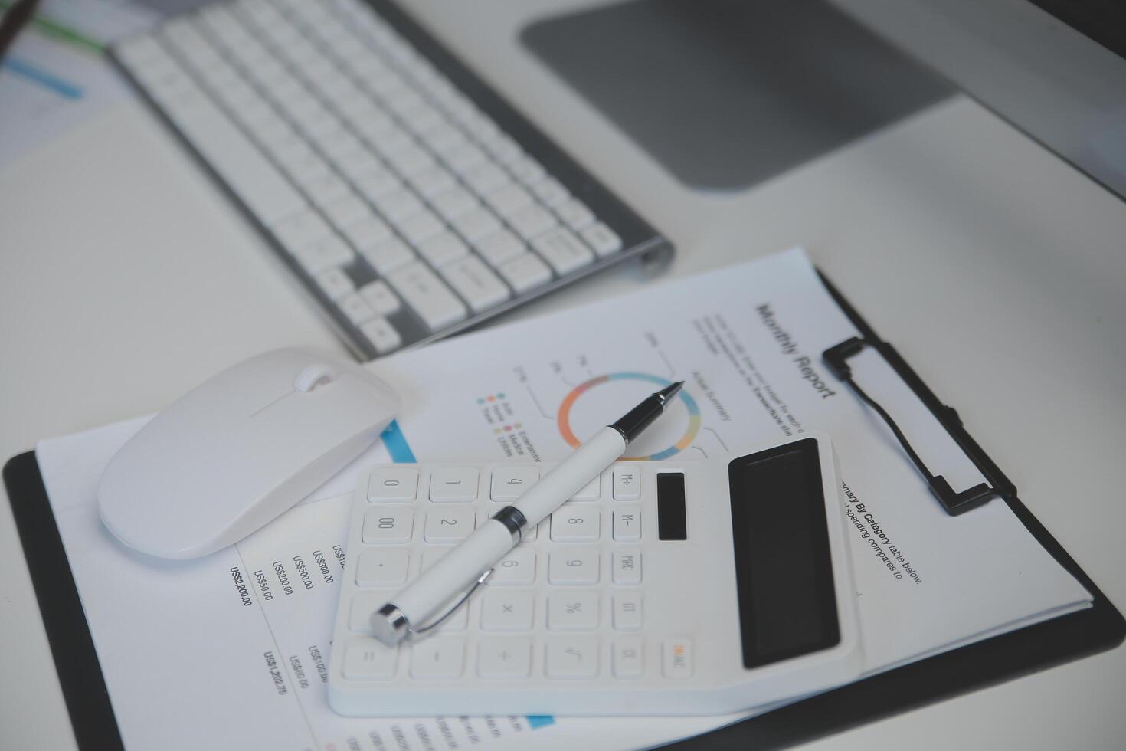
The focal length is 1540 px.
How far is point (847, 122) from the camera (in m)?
0.65
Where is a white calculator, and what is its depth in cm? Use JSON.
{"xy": [608, 592], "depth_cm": 45.8}
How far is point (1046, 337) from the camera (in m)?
0.57
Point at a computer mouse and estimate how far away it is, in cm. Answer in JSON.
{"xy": [240, 450], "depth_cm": 48.5}
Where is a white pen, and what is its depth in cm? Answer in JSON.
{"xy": [509, 527], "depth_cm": 46.4}
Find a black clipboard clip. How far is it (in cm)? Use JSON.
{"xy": [941, 413], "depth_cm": 51.7}
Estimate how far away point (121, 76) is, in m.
0.69
